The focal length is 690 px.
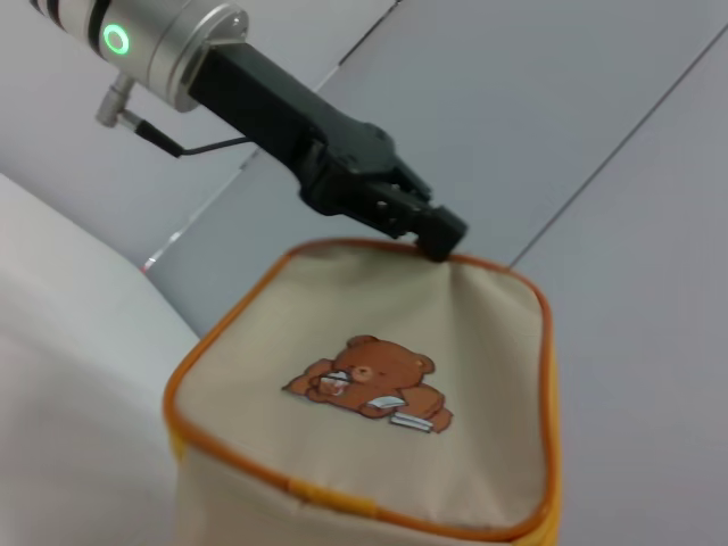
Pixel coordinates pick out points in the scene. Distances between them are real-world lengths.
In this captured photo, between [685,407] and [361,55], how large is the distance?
22.32 inches

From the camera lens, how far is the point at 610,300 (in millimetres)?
636

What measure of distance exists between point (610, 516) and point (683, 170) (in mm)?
320

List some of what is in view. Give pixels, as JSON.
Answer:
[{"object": "bag", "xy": [455, 342]}]

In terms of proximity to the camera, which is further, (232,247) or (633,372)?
(232,247)

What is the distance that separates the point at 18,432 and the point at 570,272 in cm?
48.1

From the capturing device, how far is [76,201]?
817 millimetres

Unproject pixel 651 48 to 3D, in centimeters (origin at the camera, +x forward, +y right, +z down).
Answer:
(70.6, 28.4, -23.0)

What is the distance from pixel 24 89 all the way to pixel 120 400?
367mm

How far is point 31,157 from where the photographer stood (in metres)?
0.758

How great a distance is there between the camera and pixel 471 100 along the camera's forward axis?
2.575 ft

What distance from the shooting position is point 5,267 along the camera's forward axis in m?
0.577

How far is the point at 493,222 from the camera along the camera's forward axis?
2.369ft

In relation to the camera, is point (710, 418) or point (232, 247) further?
point (232, 247)

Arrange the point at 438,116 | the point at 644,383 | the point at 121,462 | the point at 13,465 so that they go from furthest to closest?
the point at 438,116 > the point at 644,383 > the point at 121,462 > the point at 13,465

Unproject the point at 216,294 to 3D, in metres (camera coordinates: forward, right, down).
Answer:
(0.862, -0.194, 0.024)

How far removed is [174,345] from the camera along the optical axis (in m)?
0.766

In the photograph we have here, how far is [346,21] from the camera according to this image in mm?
873
